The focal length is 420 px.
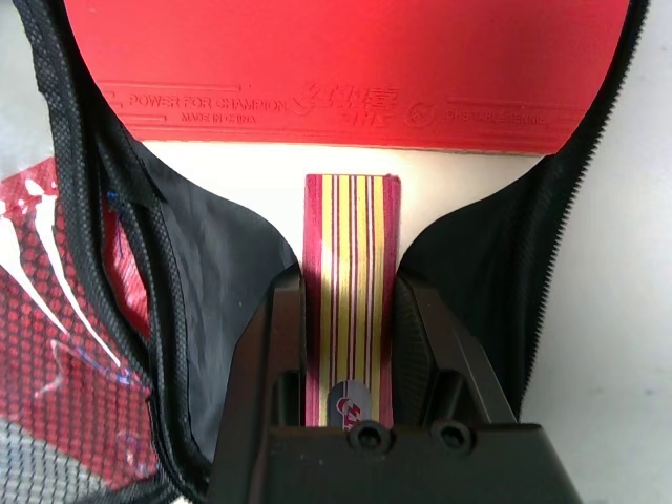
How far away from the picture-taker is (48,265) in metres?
0.158

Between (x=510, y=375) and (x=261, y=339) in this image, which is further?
(x=510, y=375)

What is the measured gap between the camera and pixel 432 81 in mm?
108

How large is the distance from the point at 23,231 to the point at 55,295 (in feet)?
0.088

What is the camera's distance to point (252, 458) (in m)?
0.065

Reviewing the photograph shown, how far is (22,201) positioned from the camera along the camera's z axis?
153 mm

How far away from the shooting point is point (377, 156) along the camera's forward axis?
116mm

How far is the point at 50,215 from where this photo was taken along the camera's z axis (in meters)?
0.153

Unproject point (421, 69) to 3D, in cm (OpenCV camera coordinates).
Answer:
(2.4, -4.7, 10.7)

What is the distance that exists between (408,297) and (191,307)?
8.5 centimetres

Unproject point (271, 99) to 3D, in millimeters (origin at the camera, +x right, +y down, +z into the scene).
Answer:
(-15, -40, 108)

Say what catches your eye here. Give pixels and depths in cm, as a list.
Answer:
- case (63, 315): 16.2 cm
- ping-pong paddle (345, 74): 10.6 cm

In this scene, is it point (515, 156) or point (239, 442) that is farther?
point (515, 156)

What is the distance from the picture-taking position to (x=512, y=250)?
141mm

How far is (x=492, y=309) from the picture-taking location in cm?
14.7

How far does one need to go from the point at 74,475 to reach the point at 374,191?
0.582 ft

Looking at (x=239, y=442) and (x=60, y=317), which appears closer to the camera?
(x=239, y=442)

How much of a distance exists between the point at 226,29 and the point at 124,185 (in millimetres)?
70
